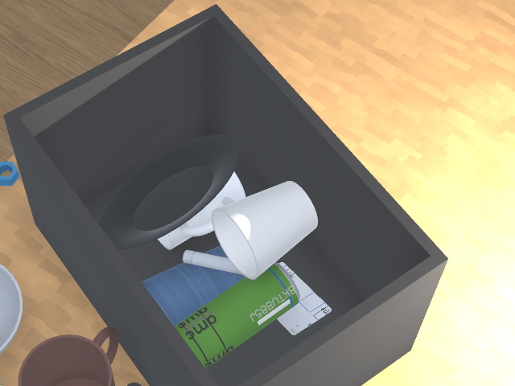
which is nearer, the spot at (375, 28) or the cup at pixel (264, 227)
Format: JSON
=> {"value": "cup at pixel (264, 227)"}
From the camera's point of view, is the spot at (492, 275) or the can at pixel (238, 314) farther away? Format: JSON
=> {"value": "spot at (492, 275)"}
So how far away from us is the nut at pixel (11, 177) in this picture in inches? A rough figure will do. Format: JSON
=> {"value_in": 49}
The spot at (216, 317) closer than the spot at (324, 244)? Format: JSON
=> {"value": true}
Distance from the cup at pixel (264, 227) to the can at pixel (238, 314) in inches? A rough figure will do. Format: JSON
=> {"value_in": 4}
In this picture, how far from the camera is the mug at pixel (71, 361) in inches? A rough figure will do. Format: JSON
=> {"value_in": 43}
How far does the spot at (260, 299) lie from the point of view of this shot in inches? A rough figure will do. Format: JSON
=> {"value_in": 41}
